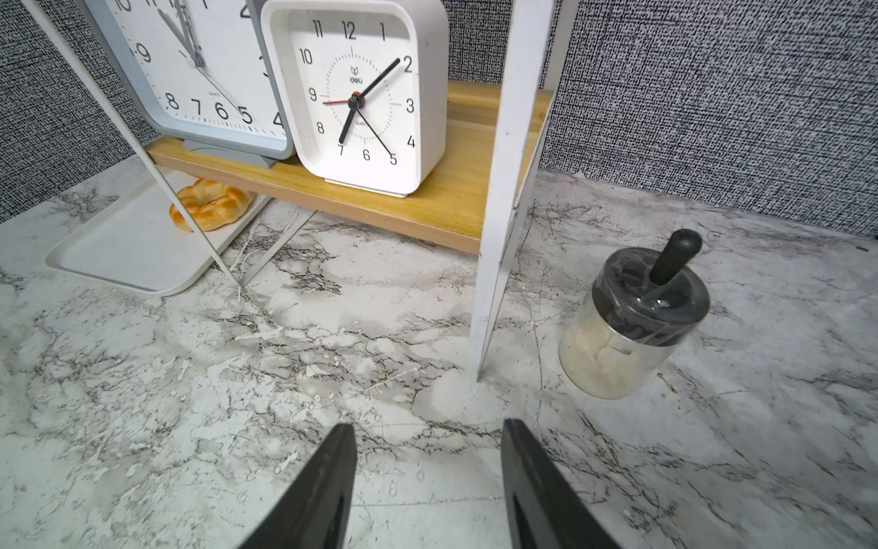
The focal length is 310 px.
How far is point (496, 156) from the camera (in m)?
0.12
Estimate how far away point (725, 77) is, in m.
0.37
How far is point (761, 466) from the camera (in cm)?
23.1
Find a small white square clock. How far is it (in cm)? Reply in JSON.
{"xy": [358, 56], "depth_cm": 15.5}
